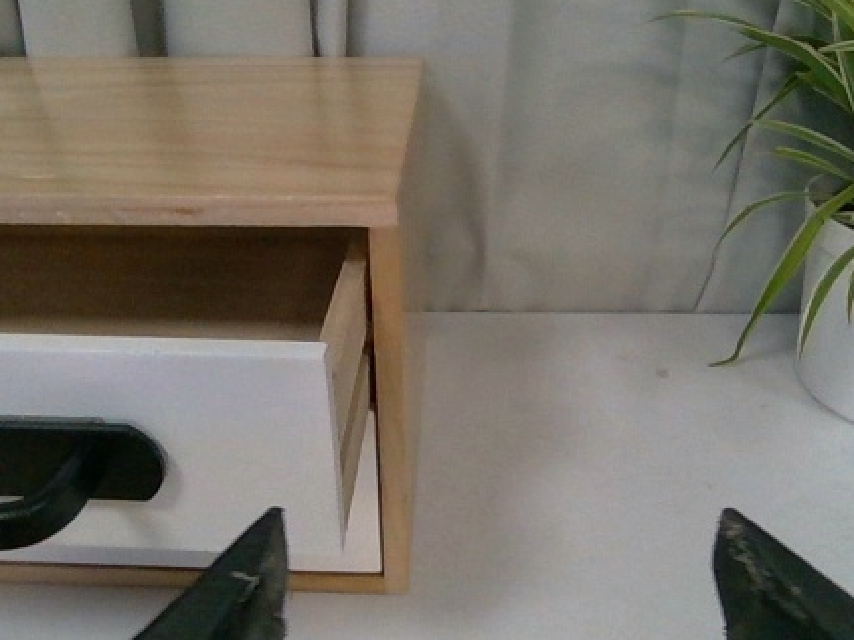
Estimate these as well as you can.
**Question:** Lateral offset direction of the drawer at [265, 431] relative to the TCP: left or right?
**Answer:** left

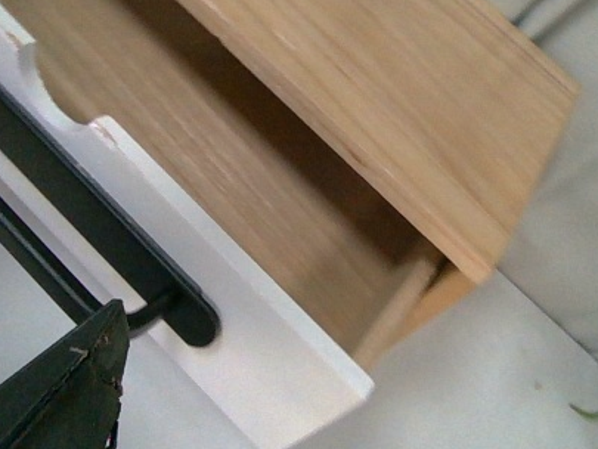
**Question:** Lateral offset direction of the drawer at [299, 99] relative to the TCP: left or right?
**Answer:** left

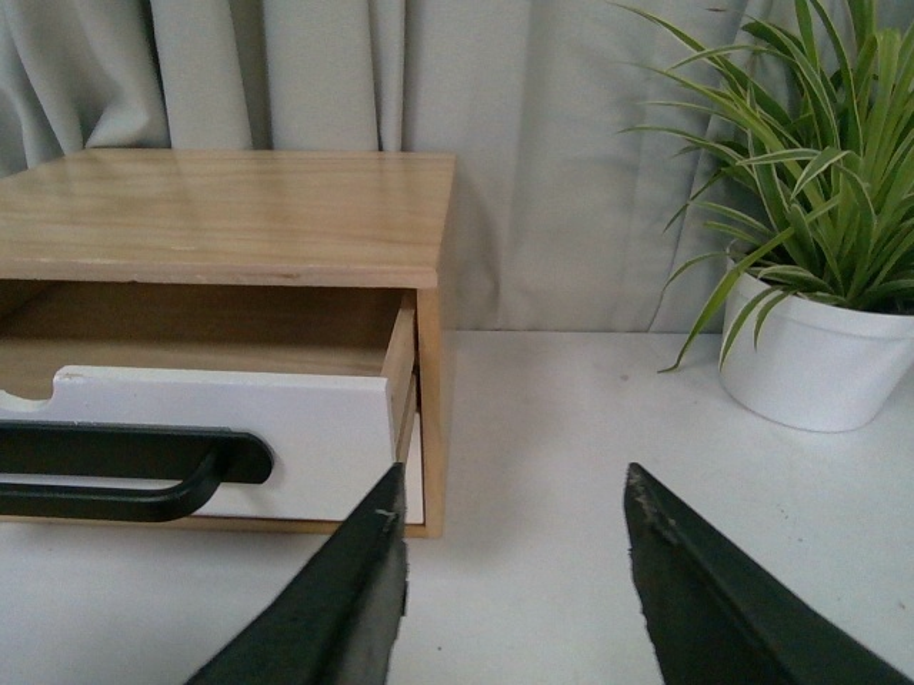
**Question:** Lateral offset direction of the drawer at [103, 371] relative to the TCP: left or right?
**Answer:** left

